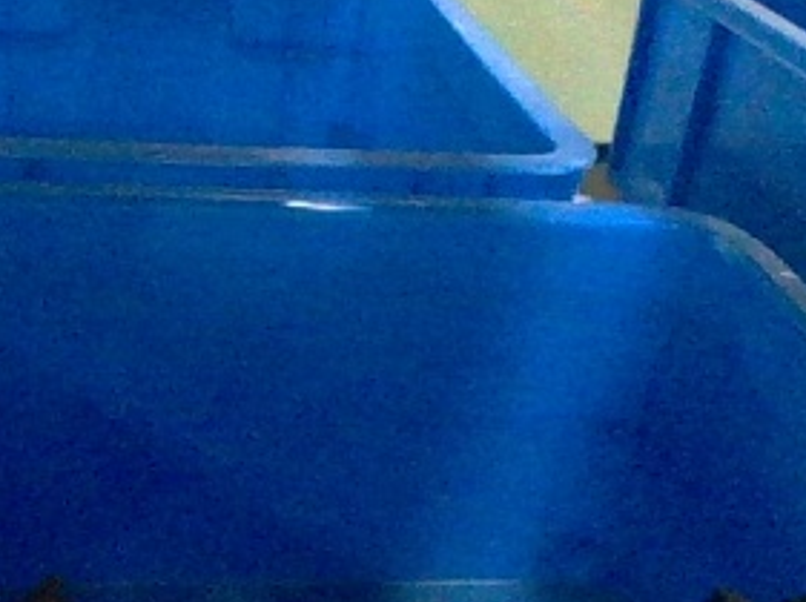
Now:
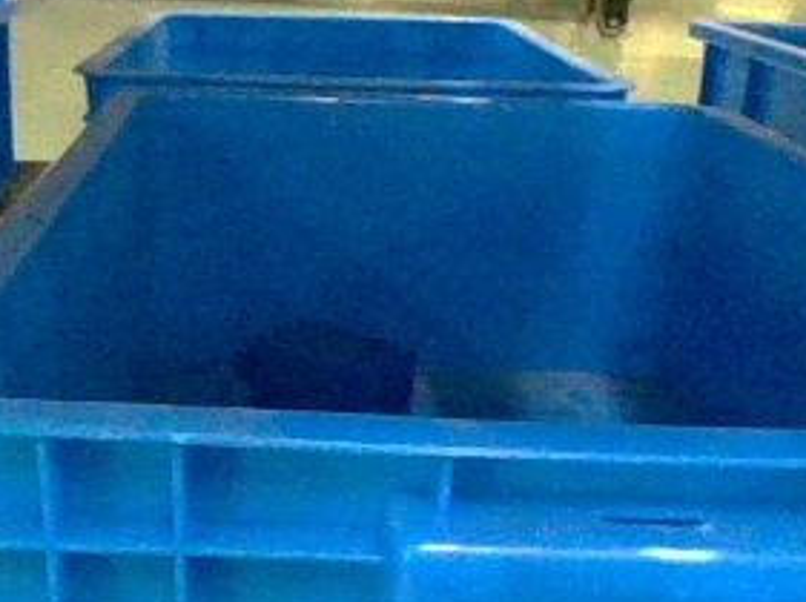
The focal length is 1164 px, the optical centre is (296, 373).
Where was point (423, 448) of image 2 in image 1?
out of view
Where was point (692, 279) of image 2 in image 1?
[678, 494]
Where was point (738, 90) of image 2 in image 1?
[694, 58]
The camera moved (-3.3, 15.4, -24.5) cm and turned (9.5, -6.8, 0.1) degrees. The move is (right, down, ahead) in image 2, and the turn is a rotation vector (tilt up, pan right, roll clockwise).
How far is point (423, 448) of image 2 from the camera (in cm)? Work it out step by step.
In image 1: out of view, so can't triangulate
Depth ~ 22.3 cm
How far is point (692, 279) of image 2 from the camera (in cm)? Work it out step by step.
In image 1: (678, 494)
Lens distortion: small
Corrected for the turn = (678, 494) rotated by (-9.5, 6.8, -0.1) degrees = (854, 705)
Disparity in y = 705 - 279 = 426 px
Pixels from centre = 705 - 373 = 332 px
Depth = (focal length * move down - pixels from centre * move ahead) / disparity = (1164 * 15.4 - 332 * (-24.5)) / 426 = (17925.6 - (-8134)) / 426 = 26059.6 / 426 = 61.2 cm
